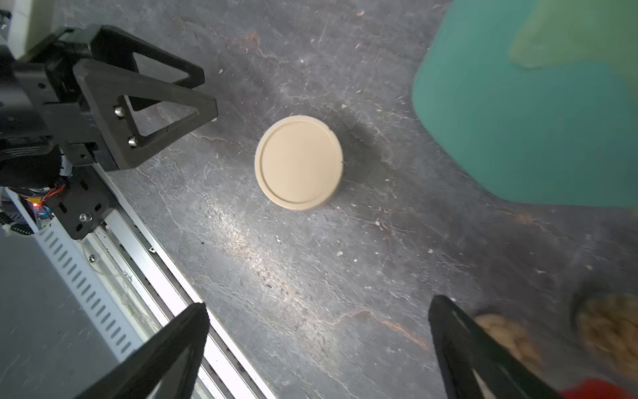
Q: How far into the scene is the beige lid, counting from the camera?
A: 19.9 cm
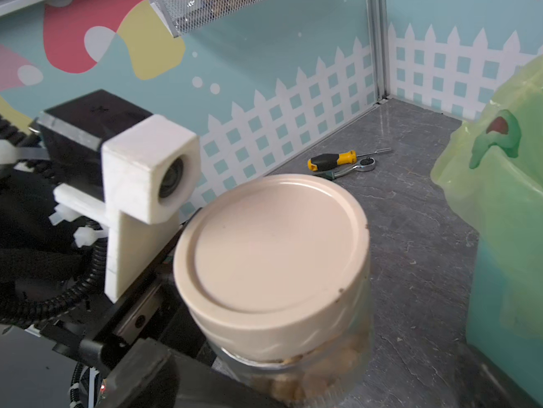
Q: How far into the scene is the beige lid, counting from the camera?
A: 11.2 cm
